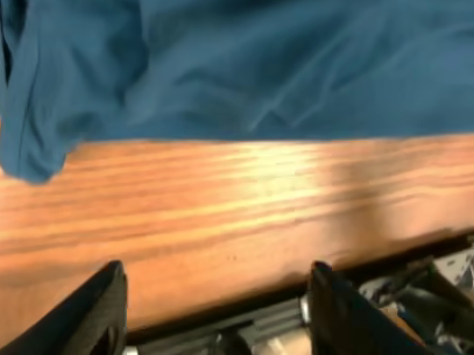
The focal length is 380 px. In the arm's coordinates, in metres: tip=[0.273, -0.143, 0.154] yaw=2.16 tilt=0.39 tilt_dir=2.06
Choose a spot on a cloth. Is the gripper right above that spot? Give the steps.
Cloth: at (112, 36)
Where the gripper would land: (121, 88)
Error right in the image ~ -0.001 m
Error up in the image ~ 0.029 m
Image right, in the arm's axes = (cos(yaw), sin(yaw)) = (cos(2.16), sin(2.16)) = (-0.556, 0.831)
Image up, in the arm's axes = (-sin(yaw), cos(yaw)) = (-0.831, -0.556)
Move = error right * image right + error up * image up = -0.001 * (-0.556, 0.831) + 0.029 * (-0.831, -0.556) = (-0.024, -0.017) m
Goal = tip + move = (0.273, -0.143) + (-0.024, -0.017) = (0.249, -0.160) m
Length of the move = sqrt((-0.024)**2 + (-0.017)**2) = 0.029 m
Lined up (within 0.02 m)? 0.029 >= 0.02, so no
